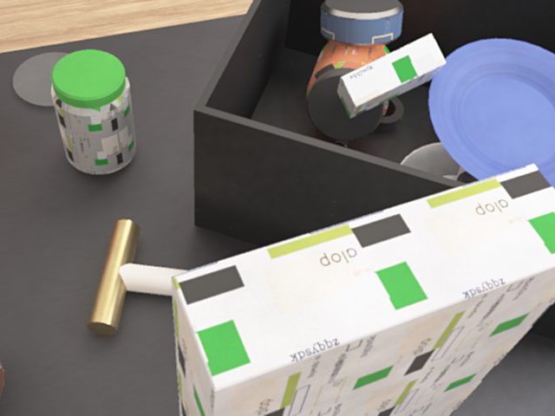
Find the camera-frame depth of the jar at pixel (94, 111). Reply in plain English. 638 mm from the camera.
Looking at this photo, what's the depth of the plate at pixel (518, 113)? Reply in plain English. It's roughly 644 mm from the lens.
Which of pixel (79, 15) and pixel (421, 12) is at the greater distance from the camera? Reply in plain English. Pixel (79, 15), I'd say.
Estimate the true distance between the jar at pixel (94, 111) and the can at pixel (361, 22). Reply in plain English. roughly 278 mm
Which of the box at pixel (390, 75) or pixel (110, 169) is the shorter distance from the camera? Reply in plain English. That would be the box at pixel (390, 75).
